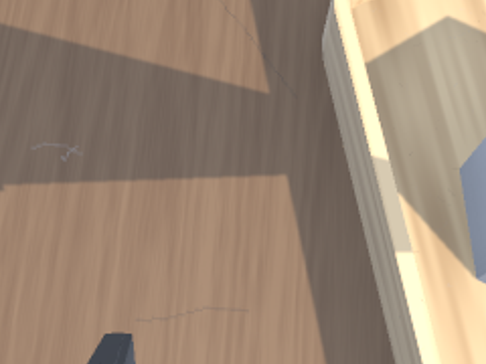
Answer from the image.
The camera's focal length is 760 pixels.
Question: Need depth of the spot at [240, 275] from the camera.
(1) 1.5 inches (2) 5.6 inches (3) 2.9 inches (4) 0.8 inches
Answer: 2

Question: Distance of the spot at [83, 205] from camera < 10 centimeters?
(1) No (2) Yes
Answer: 1

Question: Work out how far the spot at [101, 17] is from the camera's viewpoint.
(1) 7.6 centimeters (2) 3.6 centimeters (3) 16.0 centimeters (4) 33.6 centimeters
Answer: 3

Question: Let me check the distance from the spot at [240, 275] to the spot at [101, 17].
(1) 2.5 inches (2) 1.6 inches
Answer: 1

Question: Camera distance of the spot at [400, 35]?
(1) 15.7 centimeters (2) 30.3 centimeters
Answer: 1

